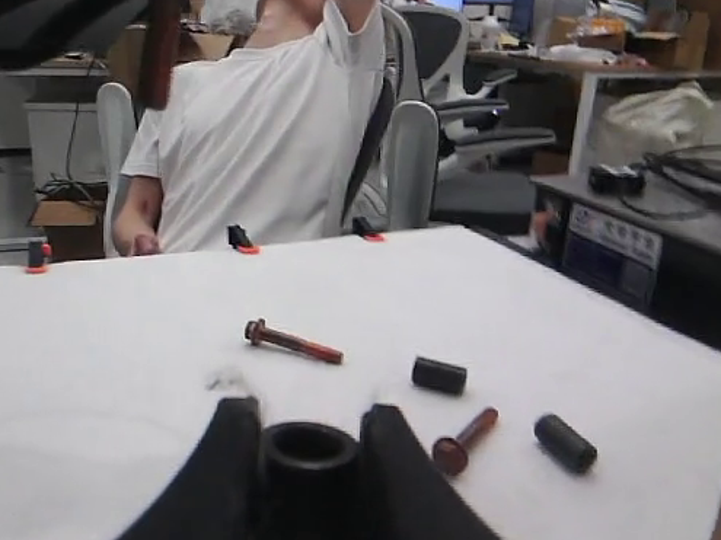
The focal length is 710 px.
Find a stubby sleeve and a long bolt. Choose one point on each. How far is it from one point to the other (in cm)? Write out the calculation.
Stubby sleeve: pixel (439, 374), depth: about 45.8 cm
Long bolt: pixel (293, 339), depth: about 50.0 cm
Offset in the image plane: about 9.6 cm
Depth offset = 50.0 - 45.8 = 4.2 cm
Distance = sqrt(offset in the image plane^2 + depth offset^2) = sqrt(9.6^2 + 4.2^2) = 10.5 cm
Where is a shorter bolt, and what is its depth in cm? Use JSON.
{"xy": [465, 441], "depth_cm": 39.2}
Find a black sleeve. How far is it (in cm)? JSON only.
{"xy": [305, 531], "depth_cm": 10.7}
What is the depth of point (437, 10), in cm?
322.9
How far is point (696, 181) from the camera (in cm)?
75.1
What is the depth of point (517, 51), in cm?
344.5
